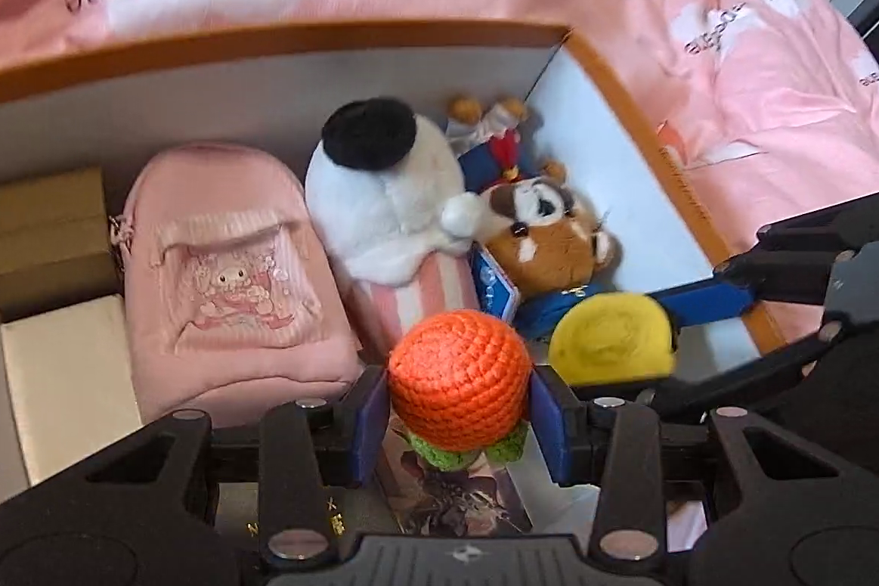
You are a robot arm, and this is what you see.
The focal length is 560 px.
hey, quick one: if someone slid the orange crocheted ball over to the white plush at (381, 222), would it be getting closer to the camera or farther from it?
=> farther
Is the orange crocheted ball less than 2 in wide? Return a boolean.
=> True
